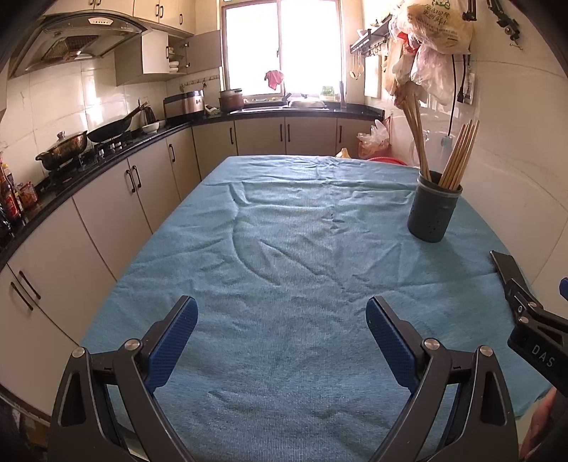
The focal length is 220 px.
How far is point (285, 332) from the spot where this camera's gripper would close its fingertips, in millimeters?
94

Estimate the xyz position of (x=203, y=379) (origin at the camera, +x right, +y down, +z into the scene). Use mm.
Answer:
(-70, 128, 157)

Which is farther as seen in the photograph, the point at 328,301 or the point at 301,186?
the point at 301,186

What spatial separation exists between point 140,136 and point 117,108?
486mm

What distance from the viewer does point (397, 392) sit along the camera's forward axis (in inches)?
5.34

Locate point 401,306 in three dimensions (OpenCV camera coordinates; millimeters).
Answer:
(139, 81, 217)

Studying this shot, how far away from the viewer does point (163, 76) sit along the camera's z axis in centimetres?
133.7

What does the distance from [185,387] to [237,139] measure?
1.618 meters

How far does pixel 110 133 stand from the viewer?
0.875 meters

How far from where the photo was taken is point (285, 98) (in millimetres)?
1601

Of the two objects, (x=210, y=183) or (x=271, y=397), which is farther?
(x=210, y=183)

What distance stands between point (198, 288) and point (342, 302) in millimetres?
169

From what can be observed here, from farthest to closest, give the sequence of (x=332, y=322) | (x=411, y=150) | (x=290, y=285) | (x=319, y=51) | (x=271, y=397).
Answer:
(x=319, y=51), (x=411, y=150), (x=290, y=285), (x=332, y=322), (x=271, y=397)

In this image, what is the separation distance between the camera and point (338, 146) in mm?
1452

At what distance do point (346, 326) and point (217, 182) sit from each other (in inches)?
17.00

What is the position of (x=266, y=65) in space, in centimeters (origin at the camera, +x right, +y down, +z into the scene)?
(-14.6, -163.4, 161.1)

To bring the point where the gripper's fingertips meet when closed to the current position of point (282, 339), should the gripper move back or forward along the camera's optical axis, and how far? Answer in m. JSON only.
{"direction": "forward", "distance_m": 0.064}

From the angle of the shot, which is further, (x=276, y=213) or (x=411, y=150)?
(x=411, y=150)

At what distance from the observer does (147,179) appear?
1042 millimetres

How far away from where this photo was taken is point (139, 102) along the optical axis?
135.2 cm

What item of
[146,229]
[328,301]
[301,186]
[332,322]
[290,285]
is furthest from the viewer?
[146,229]

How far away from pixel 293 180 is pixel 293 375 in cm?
42.0

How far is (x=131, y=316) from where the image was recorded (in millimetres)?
205

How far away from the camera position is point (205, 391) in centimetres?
14.6

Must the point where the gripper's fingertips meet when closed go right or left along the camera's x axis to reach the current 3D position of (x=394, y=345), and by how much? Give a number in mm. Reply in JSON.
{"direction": "right", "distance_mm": 48}

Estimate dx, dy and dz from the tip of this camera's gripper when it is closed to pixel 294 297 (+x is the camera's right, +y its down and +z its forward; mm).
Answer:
(14, 33, 107)

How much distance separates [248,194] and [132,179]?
866 millimetres
